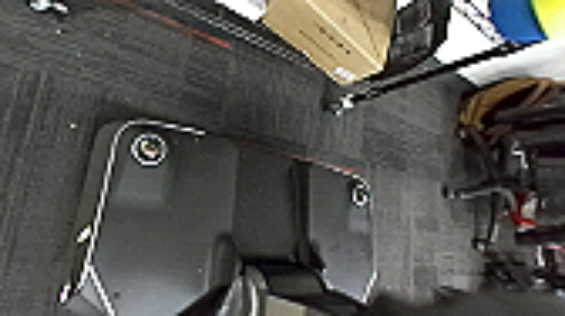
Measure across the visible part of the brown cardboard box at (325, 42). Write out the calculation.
Real size ≈ 27.4 cm
Edge pixels: (287, 42), (388, 42)
Apparent size = 388 - 287 = 101 px
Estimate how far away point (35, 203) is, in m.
0.640
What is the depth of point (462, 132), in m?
1.737
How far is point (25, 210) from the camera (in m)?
0.630
